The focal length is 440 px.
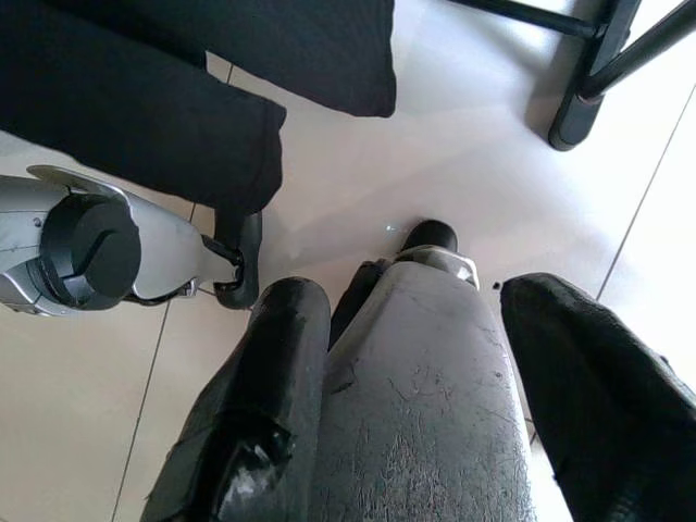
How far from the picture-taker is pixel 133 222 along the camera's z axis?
32.6cm

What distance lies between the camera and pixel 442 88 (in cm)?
51.6

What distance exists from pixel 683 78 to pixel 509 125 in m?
0.179

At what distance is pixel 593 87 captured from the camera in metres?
0.448

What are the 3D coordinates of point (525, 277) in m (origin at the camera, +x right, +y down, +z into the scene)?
(0.039, 0.005, 0.097)

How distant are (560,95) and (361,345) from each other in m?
0.478

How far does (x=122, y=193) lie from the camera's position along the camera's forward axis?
1.065 feet

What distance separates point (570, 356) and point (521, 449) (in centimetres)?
4.9

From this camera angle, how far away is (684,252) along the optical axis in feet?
1.659

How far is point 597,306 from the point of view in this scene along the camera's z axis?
3.03 inches

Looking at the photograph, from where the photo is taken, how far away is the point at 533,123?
1.667ft

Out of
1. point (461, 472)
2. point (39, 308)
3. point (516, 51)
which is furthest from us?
point (516, 51)

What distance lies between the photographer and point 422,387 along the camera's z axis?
0.113 meters

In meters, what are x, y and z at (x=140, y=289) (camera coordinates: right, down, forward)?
(-0.169, 0.028, 0.355)

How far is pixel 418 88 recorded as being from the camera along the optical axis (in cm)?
51.9

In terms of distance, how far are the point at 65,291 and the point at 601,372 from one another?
0.306 m

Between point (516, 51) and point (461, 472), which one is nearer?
point (461, 472)

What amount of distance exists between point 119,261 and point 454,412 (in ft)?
0.931

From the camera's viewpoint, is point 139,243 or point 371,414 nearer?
point 371,414

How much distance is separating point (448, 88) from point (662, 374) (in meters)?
0.506

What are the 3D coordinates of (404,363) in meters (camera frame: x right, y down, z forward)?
(0.015, 0.030, 0.123)

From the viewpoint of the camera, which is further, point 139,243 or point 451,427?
point 139,243

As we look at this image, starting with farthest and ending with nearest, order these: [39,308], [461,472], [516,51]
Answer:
[516,51]
[39,308]
[461,472]
